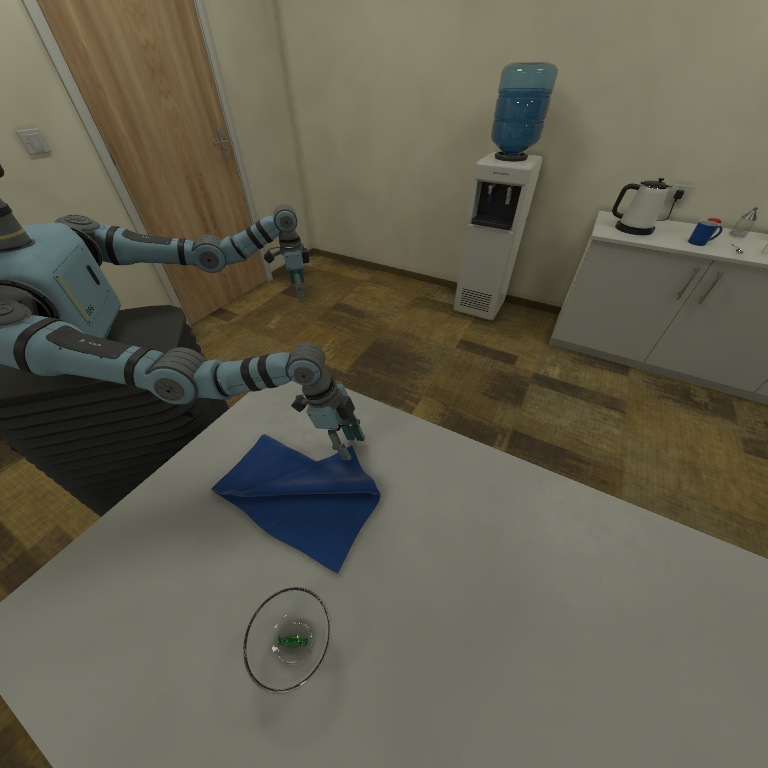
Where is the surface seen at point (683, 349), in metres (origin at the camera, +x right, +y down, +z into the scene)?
(1.669, -0.192, 1.891)

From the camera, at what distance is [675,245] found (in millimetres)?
1664

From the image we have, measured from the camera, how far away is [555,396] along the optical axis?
194.0cm

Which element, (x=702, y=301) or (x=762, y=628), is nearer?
(x=762, y=628)

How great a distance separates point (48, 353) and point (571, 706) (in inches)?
37.70

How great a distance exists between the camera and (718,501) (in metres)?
1.478

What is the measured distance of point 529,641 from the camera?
1.721 feet

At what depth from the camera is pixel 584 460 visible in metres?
1.632

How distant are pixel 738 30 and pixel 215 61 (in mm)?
2609

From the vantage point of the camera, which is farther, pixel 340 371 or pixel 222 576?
pixel 340 371

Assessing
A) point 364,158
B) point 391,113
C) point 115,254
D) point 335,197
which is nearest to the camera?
point 115,254

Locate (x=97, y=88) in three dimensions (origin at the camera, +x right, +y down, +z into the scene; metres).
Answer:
(-1.369, -1.412, 1.621)

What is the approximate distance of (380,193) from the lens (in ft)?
8.741

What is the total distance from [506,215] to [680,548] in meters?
2.005

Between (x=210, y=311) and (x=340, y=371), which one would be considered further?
(x=210, y=311)

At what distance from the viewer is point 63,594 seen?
1.883 ft

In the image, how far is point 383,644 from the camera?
1.715 feet

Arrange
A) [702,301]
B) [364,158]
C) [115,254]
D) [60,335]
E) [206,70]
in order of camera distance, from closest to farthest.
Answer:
[60,335] → [115,254] → [702,301] → [206,70] → [364,158]

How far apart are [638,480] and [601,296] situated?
101.5 centimetres

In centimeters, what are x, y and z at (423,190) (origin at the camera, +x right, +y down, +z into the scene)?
(29.0, -142.0, 249.1)

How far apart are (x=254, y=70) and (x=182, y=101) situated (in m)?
0.622

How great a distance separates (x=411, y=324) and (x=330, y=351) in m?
0.636

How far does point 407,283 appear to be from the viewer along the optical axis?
2.920m
